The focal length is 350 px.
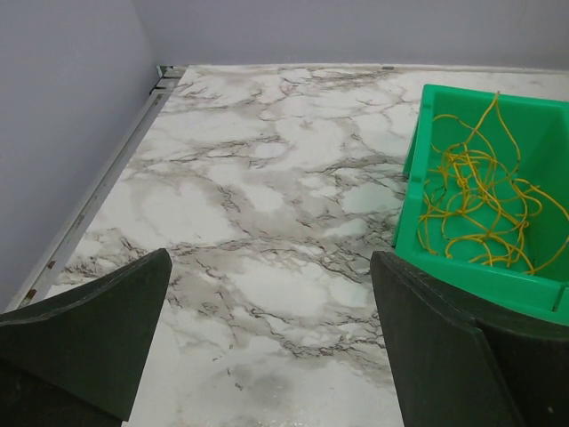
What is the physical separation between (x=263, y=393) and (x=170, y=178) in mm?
236

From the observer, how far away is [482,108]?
0.302 m

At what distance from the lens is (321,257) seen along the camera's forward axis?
0.973 ft

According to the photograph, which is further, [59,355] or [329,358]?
[329,358]

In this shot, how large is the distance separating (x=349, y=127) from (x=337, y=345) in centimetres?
25.5

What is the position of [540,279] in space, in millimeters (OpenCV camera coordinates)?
(164, 40, 224)

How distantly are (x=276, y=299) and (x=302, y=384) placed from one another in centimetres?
6.6

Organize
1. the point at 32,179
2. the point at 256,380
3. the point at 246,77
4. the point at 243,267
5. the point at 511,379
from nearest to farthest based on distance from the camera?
the point at 511,379
the point at 256,380
the point at 243,267
the point at 32,179
the point at 246,77

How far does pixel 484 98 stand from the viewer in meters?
0.296

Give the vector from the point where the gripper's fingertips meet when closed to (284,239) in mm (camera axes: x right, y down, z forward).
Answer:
(4, 1, 161)

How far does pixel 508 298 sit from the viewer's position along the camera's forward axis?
0.227 meters

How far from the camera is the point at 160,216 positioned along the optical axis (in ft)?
1.100

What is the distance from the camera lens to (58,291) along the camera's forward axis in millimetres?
288

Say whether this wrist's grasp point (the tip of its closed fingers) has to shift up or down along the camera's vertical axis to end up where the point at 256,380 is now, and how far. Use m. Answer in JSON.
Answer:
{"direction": "down", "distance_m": 0.092}

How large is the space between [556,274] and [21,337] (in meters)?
0.292

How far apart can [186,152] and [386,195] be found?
0.224m

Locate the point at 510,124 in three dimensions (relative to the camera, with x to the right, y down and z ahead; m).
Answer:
(0.197, -0.082, 0.303)

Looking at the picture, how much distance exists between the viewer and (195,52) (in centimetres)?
53.3

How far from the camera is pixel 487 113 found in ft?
0.990

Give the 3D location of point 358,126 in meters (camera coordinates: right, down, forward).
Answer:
(0.084, -0.107, 0.408)

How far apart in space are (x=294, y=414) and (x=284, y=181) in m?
0.211

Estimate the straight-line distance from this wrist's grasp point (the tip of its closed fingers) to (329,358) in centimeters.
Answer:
12.9

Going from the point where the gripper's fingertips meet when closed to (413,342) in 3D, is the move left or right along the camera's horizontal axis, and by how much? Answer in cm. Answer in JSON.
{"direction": "right", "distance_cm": 4.4}

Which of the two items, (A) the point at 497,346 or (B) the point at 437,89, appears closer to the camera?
(A) the point at 497,346

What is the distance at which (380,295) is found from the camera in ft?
0.464

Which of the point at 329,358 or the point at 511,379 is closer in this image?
the point at 511,379

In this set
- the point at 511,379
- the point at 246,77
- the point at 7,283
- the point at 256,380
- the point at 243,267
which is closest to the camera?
the point at 511,379
